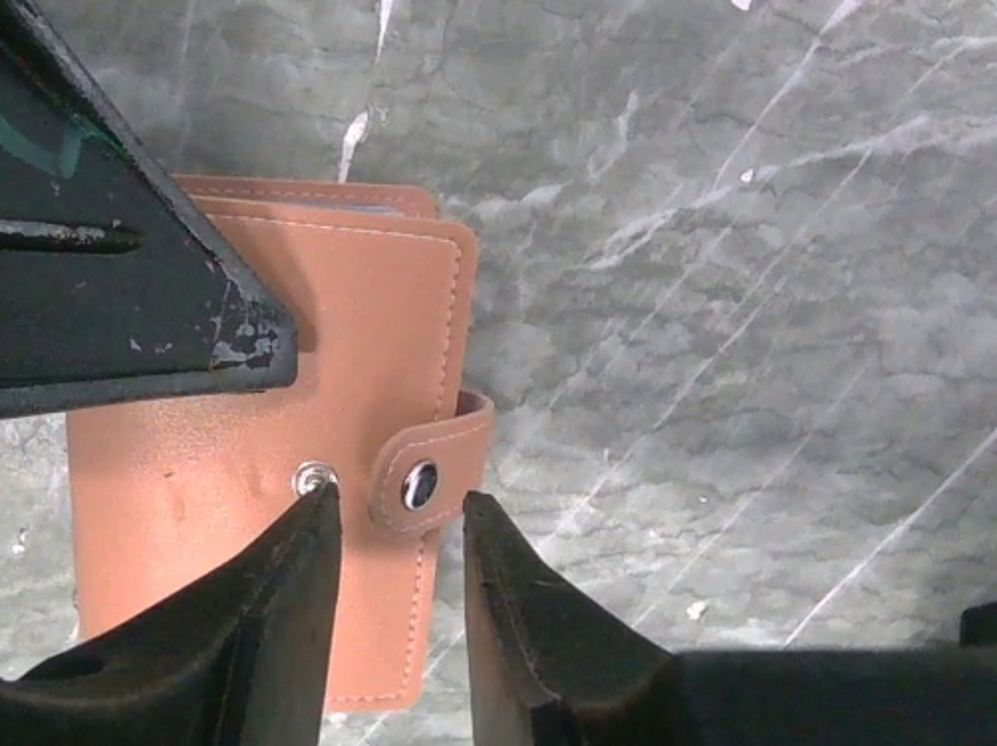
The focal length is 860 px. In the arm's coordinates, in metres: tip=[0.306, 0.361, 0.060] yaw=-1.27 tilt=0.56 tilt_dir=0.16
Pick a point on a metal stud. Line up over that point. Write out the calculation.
Metal stud: pixel (424, 475)
Going straight down, the gripper lands at: (394, 479)
Offset right in the image ≈ 0.006 m
Offset up in the image ≈ -0.001 m
Image right, in the arm's axes = (cos(yaw), sin(yaw)) = (cos(-1.27), sin(-1.27)) = (0.296, -0.955)
Image up, in the arm's axes = (-sin(yaw), cos(yaw)) = (0.955, 0.296)
Move = offset right · image right + offset up · image up = 0.006 · (0.296, -0.955) + (-0.001) · (0.955, 0.296) = (0.001, -0.006) m
Goal = tip + move = (0.306, 0.361) + (0.001, -0.006) = (0.307, 0.355) m
Distance to move = √(0.001² + (-0.006)²) = 0.006 m
Lined up to begin with (within 0.02 m)? 0.006 < 0.02, so yes
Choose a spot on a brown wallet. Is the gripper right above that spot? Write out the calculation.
Brown wallet: pixel (189, 465)
Going straight down, the gripper lands at: (394, 479)
Offset right in the image ≈ -0.038 m
Offset up in the image ≈ 0.001 m
Image right, in the arm's axes = (cos(yaw), sin(yaw)) = (cos(-1.27), sin(-1.27)) = (0.296, -0.955)
Image up, in the arm's axes = (-sin(yaw), cos(yaw)) = (0.955, 0.296)
Move = offset right · image right + offset up · image up = -0.038 · (0.296, -0.955) + 0.001 · (0.955, 0.296) = (-0.010, 0.037) m
Goal = tip + move = (0.306, 0.361) + (-0.010, 0.037) = (0.296, 0.398) m
Distance to move = √((-0.010)² + 0.037²) = 0.038 m
Lined up (within 0.02 m)? 0.038 ≥ 0.02, so no
